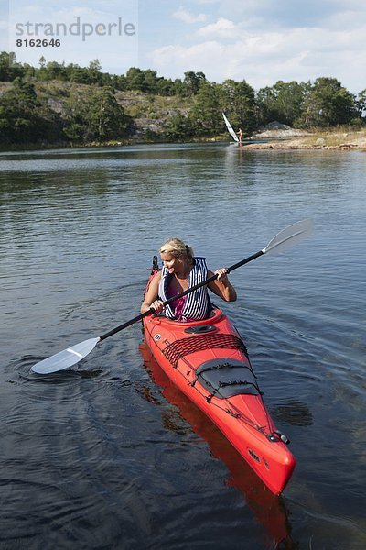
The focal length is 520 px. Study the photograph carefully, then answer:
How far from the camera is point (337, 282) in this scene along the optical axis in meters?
9.12

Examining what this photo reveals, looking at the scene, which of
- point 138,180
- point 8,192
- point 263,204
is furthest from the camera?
point 138,180

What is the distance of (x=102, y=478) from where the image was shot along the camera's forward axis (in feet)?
13.9

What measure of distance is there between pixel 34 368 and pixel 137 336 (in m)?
1.66

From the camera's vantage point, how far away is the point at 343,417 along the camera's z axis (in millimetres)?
4988

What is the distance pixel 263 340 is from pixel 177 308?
1.41 metres

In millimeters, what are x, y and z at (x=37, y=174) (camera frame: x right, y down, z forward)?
(-8873, -6091, 31578)

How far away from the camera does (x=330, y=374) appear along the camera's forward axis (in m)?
5.83

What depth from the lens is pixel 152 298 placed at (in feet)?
20.3

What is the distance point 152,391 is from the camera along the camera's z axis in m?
5.70

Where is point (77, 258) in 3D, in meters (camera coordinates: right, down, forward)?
(-2.36, -0.36, 11.62)

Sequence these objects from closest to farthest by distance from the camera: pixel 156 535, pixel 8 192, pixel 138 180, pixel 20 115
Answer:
pixel 156 535 < pixel 8 192 < pixel 138 180 < pixel 20 115

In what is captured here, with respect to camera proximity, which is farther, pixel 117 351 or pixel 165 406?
pixel 117 351

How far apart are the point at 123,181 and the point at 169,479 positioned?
23.9m

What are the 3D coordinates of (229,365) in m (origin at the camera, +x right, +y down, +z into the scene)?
(0.44, 0.86, 4.98)

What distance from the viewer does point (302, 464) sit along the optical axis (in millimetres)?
4316

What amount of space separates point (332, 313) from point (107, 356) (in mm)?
3349

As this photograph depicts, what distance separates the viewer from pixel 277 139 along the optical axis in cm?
7988

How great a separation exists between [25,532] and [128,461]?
3.39 feet

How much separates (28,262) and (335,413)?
8.04 meters

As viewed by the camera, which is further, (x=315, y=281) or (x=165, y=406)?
(x=315, y=281)

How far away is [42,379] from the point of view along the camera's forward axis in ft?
19.9

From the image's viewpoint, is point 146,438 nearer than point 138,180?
Yes
